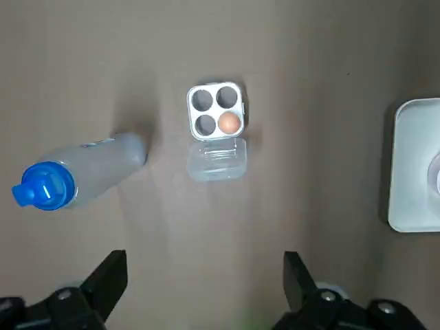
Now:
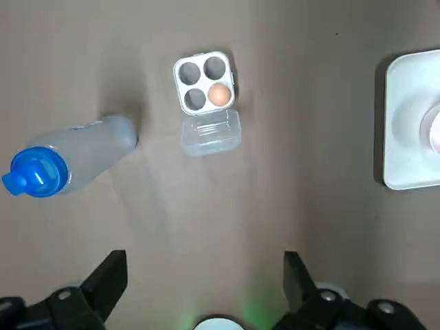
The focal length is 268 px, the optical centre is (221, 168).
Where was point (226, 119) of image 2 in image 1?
[234, 147]
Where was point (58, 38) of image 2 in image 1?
[83, 57]
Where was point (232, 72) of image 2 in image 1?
[243, 102]
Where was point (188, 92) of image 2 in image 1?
[199, 118]
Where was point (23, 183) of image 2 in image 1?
[31, 196]
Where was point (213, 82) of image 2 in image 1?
[224, 110]
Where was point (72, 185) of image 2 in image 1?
[77, 201]
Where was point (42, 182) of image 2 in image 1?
[49, 196]
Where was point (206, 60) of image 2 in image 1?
[219, 89]
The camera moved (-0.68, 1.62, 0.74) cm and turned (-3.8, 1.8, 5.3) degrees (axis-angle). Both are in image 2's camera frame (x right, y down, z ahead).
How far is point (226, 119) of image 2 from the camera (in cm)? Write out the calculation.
Same point in image 1: (234, 147)
Lens distortion: small
Without the rotation = (234, 147) rotated by (3.8, -1.8, -5.3) degrees = (223, 128)
Shift in y = 128 - 119 = 9 px, too small to triangulate
Depth ≈ 50.8 cm
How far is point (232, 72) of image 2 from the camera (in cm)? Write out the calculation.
Same point in image 1: (243, 102)
Lens distortion: small
Without the rotation = (243, 102) rotated by (3.8, -1.8, -5.3) degrees = (228, 82)
Shift in y = 82 - 72 = 10 px
Pixels from centre = 82 - 168 = -86 px
Depth = (focal length * move down - pixels from centre * move ahead) / shift = (268 * 1.62 - (-86) * 0.74) / 10 = (434.16 - (-63.64)) / 10 = 497.8 / 10 = 49.8 cm
